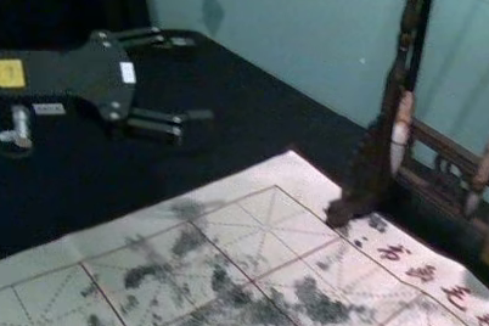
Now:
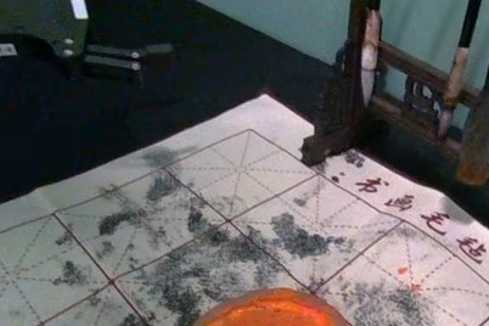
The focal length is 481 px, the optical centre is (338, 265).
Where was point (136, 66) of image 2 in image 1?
[177, 131]
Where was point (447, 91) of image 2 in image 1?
[476, 175]
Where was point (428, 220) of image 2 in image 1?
[449, 294]
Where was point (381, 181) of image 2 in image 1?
[403, 249]
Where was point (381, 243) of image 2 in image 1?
[402, 316]
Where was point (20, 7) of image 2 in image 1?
[72, 71]
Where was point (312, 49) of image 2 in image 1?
[340, 107]
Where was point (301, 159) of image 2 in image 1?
[325, 221]
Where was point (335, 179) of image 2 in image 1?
[357, 243]
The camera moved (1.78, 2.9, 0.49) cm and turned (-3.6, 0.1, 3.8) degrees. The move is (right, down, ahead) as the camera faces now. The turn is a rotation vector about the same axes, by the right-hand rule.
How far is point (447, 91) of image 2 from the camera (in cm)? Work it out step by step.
In image 1: (476, 175)
Lens distortion: small
Without the rotation = (476, 175) rotated by (3.6, -0.1, -3.8) degrees = (470, 134)
Shift in y = 134 - 91 = 43 px
Pixels from centre = 134 - 265 = -131 px
Depth = (focal length * move down - pixels from centre * move ahead) / shift = (481 * 2.9 - (-131) * 0.49) / 43 = (1394.9 - (-64.19)) / 43 = 1459.09 / 43 = 33.9 cm
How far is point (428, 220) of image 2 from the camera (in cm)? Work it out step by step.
In image 1: (449, 294)
Lens distortion: small
Without the rotation = (449, 294) rotated by (3.6, -0.1, -3.8) degrees = (449, 256)
Shift in y = 256 - 220 = 36 px
Pixels from centre = 256 - 265 = -9 px
Depth = (focal length * move down - pixels from centre * move ahead) / shift = (481 * 2.9 - (-9) * 0.49) / 36 = (1394.9 - (-4.41)) / 36 = 1399.31 / 36 = 38.9 cm
